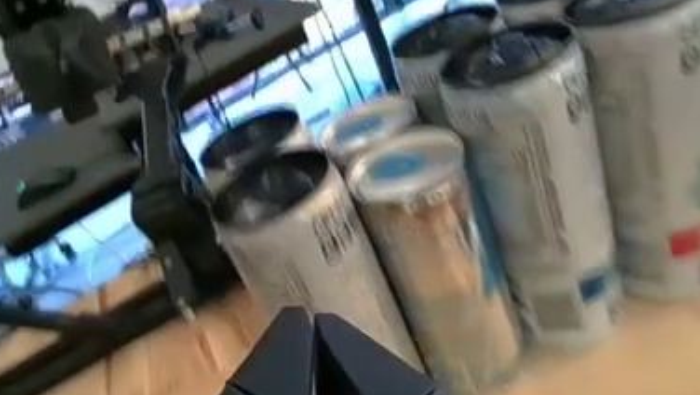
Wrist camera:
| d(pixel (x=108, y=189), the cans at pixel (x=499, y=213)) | 91.4 cm |
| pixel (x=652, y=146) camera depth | 27.5 cm |
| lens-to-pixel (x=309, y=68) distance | 363.6 cm |
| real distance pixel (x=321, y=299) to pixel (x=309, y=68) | 349.6 cm |
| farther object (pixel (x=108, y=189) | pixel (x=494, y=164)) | pixel (x=108, y=189) |
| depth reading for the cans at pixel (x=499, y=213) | 27.7 cm |
